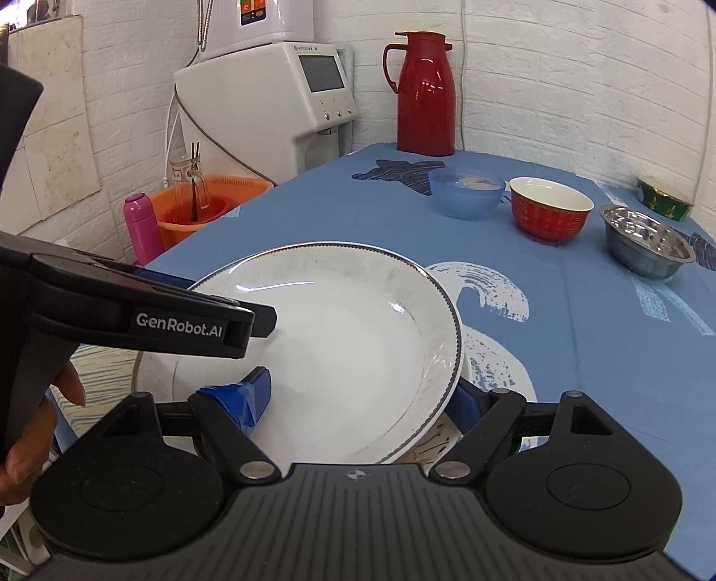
pixel <292, 32> camera distance: 58.2 cm
pixel <276, 137> observed depth: 69.2 cm
3D dist pixel <292, 32> to pixel <456, 45>: 38.3 cm
